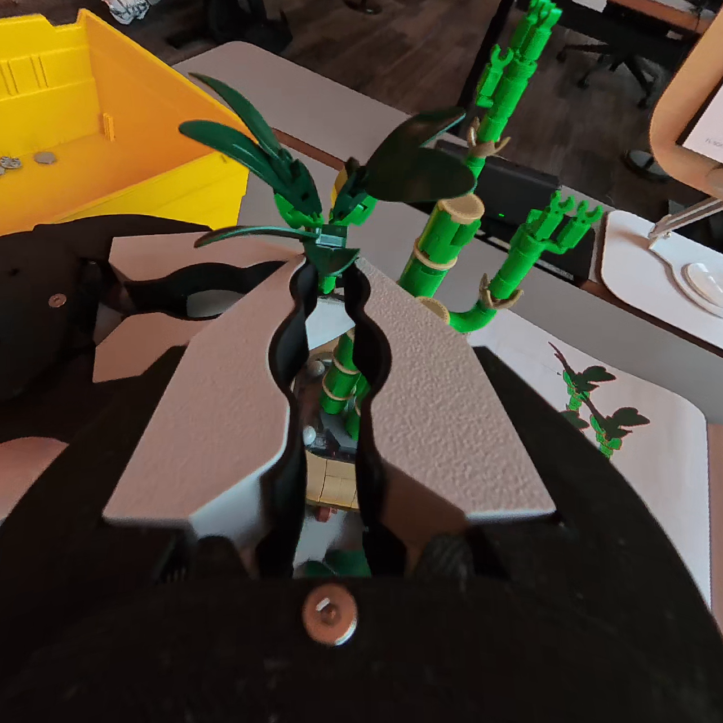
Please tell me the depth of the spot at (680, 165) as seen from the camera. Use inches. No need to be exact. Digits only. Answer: 14
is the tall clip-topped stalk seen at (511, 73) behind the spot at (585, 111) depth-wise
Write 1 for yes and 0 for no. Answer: 0
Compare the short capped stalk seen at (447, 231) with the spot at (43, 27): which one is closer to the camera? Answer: short capped stalk seen at (447, 231)
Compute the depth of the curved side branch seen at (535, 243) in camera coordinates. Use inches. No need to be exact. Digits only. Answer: 5
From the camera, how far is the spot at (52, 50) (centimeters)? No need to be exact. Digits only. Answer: 32
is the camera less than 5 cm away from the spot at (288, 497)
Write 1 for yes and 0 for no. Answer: 0
